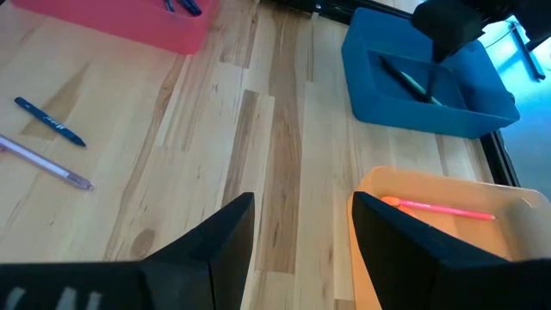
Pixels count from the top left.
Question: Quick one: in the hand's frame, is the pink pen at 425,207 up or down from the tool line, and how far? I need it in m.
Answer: down: 0.138

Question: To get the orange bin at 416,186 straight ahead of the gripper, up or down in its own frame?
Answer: down

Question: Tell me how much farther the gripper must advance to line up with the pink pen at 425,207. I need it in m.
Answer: 0.227

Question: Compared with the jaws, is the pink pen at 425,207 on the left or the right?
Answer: right

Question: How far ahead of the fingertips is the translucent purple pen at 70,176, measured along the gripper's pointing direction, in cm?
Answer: 14.9

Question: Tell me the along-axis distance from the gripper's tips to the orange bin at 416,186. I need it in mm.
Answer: 211

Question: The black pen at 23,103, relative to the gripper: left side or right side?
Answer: left

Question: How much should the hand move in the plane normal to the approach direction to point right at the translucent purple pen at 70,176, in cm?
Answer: left: 21.7, down: 5.8

